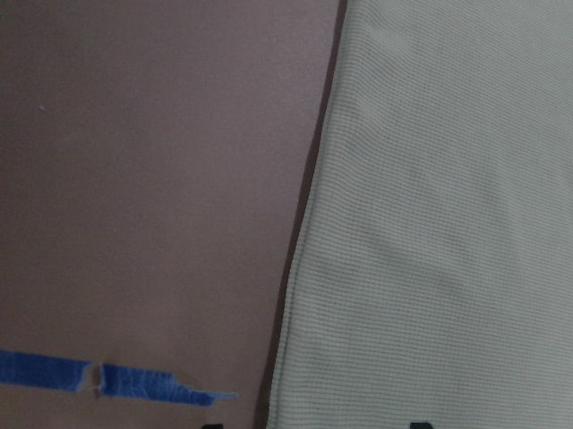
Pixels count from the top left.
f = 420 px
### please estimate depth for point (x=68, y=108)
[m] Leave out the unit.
0.143

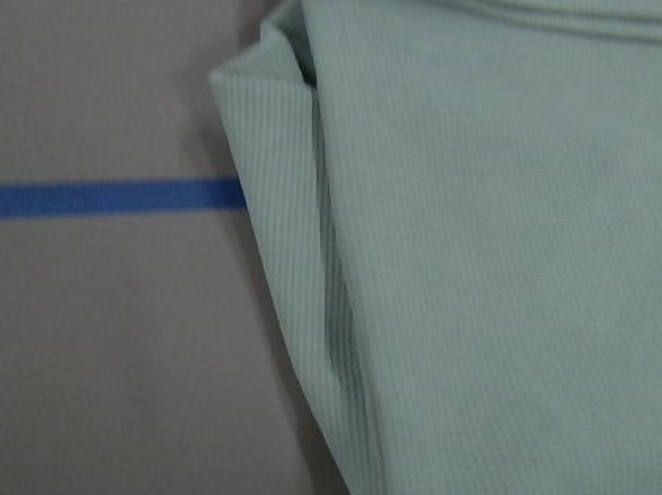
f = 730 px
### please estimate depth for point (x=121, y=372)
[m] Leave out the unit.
0.201

